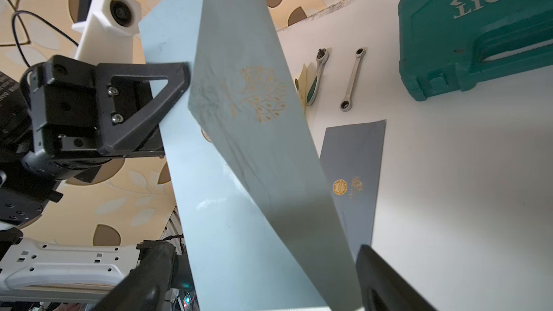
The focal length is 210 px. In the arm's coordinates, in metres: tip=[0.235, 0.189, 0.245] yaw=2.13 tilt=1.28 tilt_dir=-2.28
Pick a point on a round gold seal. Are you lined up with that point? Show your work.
Round gold seal: pixel (339, 187)
Where the gripper would land if it went straight down: (418, 298)
Error right in the image ≈ -0.055 m
Error up in the image ≈ 0.143 m
Image right, in the arm's axes = (cos(yaw), sin(yaw)) = (cos(2.13), sin(2.13)) = (-0.531, 0.848)
Image up, in the arm's axes = (-sin(yaw), cos(yaw)) = (-0.848, -0.531)
Move = error right × image right + error up × image up = -0.055 × (-0.531, 0.848) + 0.143 × (-0.848, -0.531) = (-0.092, -0.123) m
Goal = tip + move = (0.235, 0.189) + (-0.092, -0.123) = (0.143, 0.066) m
Length of the move = √((-0.092)² + (-0.123)²) = 0.154 m
Lined up (within 0.02 m)? 0.154 ≥ 0.02, so no
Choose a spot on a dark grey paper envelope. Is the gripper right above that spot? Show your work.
Dark grey paper envelope: pixel (352, 145)
Where the gripper would land if it went straight down: (418, 298)
Error right in the image ≈ -0.016 m
Error up in the image ≈ 0.202 m
Image right, in the arm's axes = (cos(yaw), sin(yaw)) = (cos(2.13), sin(2.13)) = (-0.531, 0.848)
Image up, in the arm's axes = (-sin(yaw), cos(yaw)) = (-0.848, -0.531)
Move = error right × image right + error up × image up = -0.016 × (-0.531, 0.848) + 0.202 × (-0.848, -0.531) = (-0.163, -0.121) m
Goal = tip + move = (0.235, 0.189) + (-0.163, -0.121) = (0.072, 0.068) m
Length of the move = √((-0.163)² + (-0.121)²) = 0.203 m
Lined up (within 0.02 m)? 0.203 ≥ 0.02, so no
